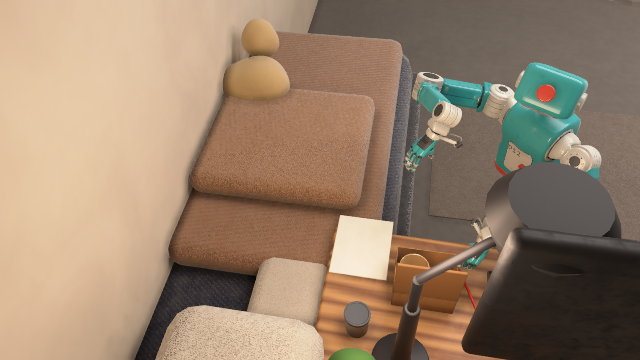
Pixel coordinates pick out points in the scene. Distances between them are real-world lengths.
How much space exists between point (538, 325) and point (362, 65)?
1.50 meters

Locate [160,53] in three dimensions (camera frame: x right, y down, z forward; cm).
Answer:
(-47.5, -37.7, 153.1)

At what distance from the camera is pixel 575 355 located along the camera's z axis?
1.12 meters

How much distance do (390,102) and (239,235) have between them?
863mm

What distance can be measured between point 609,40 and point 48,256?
143.60 inches

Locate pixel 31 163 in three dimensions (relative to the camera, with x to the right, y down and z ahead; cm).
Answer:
(-58.6, -3.3, 104.3)

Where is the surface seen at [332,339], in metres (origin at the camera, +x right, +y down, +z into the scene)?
(0.036, 0.454, 1.462)

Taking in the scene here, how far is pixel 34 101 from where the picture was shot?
3.382 ft

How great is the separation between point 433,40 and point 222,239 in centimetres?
243.7

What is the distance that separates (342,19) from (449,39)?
0.79m

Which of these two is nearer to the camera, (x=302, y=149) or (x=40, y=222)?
(x=40, y=222)

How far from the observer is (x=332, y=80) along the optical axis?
2.22m

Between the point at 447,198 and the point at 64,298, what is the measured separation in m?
1.95

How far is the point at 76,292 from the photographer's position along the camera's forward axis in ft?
4.09

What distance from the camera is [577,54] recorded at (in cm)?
339.8

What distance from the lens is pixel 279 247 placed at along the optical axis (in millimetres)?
1698

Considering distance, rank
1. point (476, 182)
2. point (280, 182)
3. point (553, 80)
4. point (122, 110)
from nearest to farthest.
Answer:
point (553, 80), point (122, 110), point (280, 182), point (476, 182)

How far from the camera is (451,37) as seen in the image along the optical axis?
3.57 meters

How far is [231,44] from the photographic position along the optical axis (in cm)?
213.1

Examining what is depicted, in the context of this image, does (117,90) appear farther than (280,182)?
No

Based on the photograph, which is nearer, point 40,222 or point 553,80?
point 40,222

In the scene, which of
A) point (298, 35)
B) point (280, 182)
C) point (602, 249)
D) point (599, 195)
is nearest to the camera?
point (602, 249)

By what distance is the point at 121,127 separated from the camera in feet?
4.47
